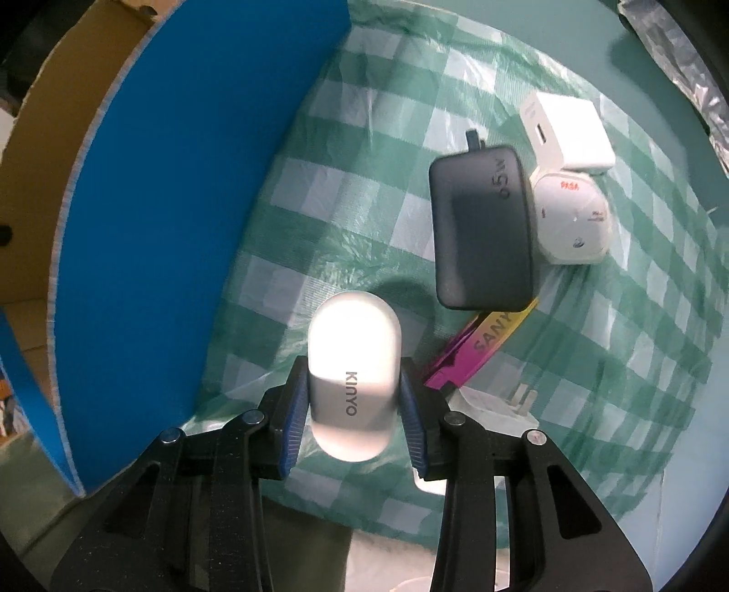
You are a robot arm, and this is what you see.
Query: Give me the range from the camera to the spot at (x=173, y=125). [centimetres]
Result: 6.6
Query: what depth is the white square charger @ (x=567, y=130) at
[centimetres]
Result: 9.9
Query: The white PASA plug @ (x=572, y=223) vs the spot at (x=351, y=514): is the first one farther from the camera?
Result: No.
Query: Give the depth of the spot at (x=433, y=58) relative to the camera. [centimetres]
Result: 12.8
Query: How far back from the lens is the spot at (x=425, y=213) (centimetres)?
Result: 13.9
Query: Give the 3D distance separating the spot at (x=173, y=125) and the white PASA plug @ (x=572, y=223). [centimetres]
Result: 18.0
